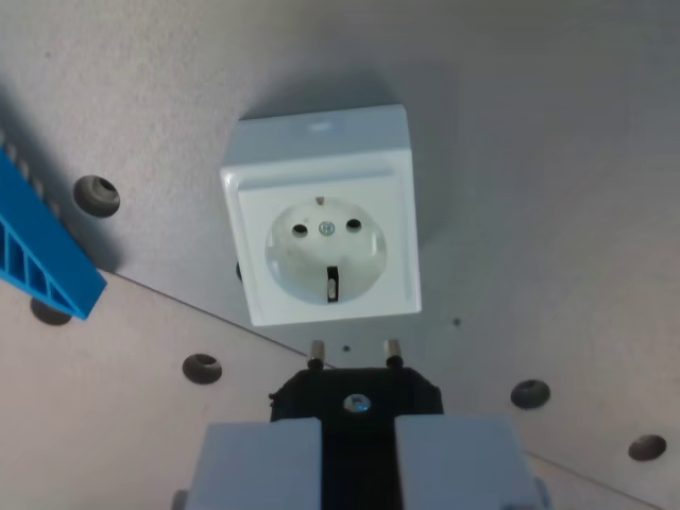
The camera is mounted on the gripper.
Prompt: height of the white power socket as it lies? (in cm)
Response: Approximately 5.0 centimetres.

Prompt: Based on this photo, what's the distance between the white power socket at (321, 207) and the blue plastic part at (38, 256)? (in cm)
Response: Approximately 10.4 centimetres.

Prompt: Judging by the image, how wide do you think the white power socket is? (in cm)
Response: Approximately 5.9 centimetres.

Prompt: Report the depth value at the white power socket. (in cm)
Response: Approximately 21.9 centimetres.

